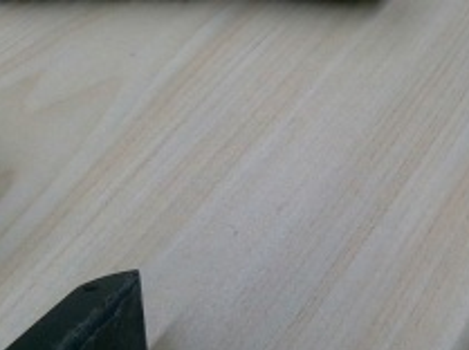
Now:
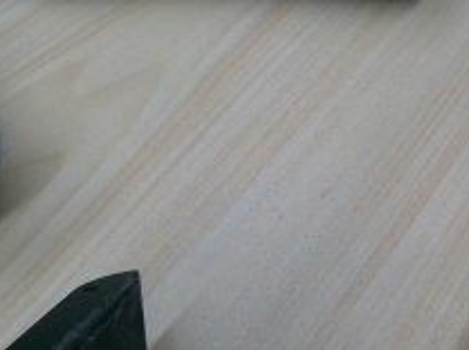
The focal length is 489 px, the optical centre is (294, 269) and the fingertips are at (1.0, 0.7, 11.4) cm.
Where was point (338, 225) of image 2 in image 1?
[294, 241]
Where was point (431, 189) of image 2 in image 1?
[390, 201]
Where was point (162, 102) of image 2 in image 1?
[117, 116]
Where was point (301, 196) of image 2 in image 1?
[257, 211]
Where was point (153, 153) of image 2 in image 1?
[107, 169]
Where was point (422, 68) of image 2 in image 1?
[383, 77]
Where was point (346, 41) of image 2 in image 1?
[306, 50]
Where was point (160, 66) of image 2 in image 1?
[116, 79]
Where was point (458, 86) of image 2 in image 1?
[419, 95]
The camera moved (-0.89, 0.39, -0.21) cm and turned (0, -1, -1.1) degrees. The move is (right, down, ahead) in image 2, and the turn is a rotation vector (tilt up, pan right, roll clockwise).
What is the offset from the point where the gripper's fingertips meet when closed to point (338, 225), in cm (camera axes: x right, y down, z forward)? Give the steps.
In image 1: (294, 241)
Lens distortion: small
Without the rotation = (294, 241) rotated by (0, 1, 1.1) degrees = (303, 241)
Parallax in x = 303 - 338 = -35 px
Pixels from centre = 303 - 294 = 9 px
Depth = (focal length × move right - pixels from centre × move ahead) / parallax = (489 × (-0.89) - 9 × (-0.21)) / (-35) = (-435.21 - (-1.89)) / (-35) = -433.32 / (-35) = 12.4 cm
Right of the camera = (x - centre x) × depth / focal length = (338 - 294) × 12.4 / 489 = 1.1 cm
Down from the camera = (y - centre y) × depth / focal length = (225 - 269) × 12.4 / 489 = -1.1 cm
From the fingertips = (right, down, depth) - fingertips = (1.1, -1.1, 12.4) - (1.0, 0.7, 11.4) = (0.1, -1.8, 1.0) cm
If I closed now, would that point be between the fingertips? no
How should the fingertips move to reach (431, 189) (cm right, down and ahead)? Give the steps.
In image 1: (390, 201)
Lens distortion: small
Without the rotation = (390, 201) rotated by (0, 1, 1.1) degrees = (400, 203)
Parallax in x = 400 - 431 = -31 px
Pixels from centre = 400 - 294 = 106 px
Depth = (focal length × move right - pixels from centre × move ahead) / parallax = (489 × (-0.89) - 106 × (-0.21)) / (-31) = (-435.21 - (-22.26)) / (-31) = -412.95 / (-31) = 13.3 cm
Right of the camera = (x - centre x) × depth / focal length = (431 - 294) × 13.3 / 489 = 3.7 cm
Down from the camera = (y - centre y) × depth / focal length = (189 - 269) × 13.3 / 489 = -2.2 cm
From the fingertips = (right, down, depth) - fingertips = (3.7, -2.2, 13.3) - (1.0, 0.7, 11.4) = (2.7, -2.9, 1.9) cm
If I closed now, would that point be between the fingertips? no
